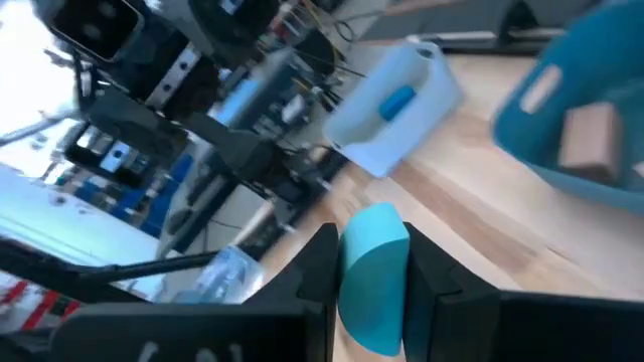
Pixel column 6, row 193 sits 335 centimeters from the camera.
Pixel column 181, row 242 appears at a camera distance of 101 centimeters.
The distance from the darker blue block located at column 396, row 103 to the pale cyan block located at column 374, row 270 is 48 centimeters.
